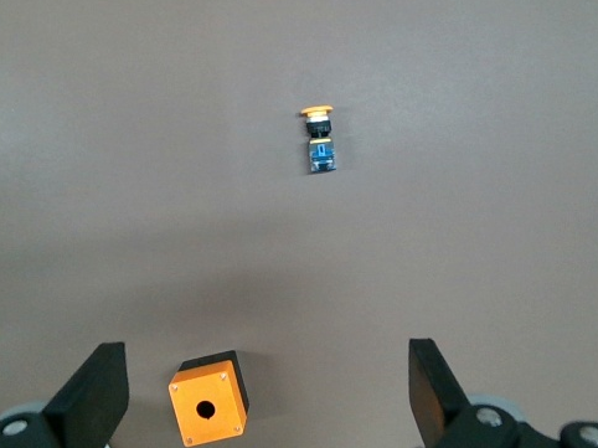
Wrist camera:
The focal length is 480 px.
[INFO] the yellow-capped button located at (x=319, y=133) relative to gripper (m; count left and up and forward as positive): -0.04, 0.06, 0.41
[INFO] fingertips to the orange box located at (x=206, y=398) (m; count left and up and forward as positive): 0.09, -0.24, 0.36
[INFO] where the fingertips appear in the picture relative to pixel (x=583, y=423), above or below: above
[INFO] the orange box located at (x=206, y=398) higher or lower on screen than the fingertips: lower
